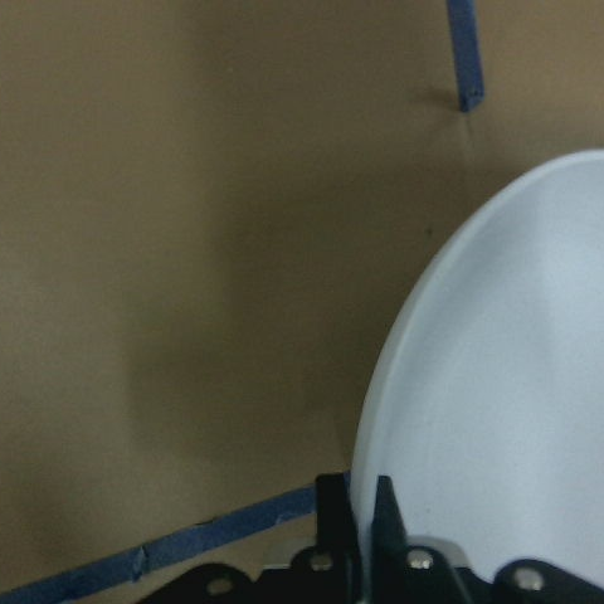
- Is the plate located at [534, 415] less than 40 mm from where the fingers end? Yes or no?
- No
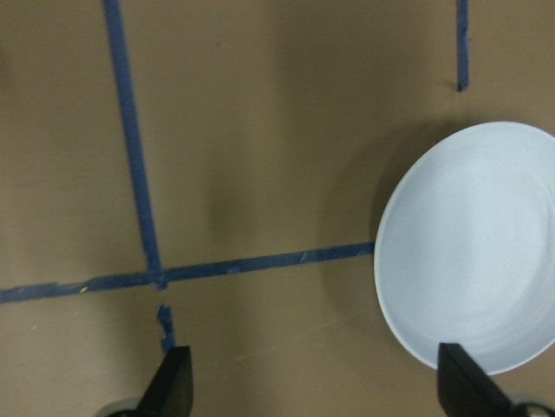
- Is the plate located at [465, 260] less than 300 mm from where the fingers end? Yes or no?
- Yes
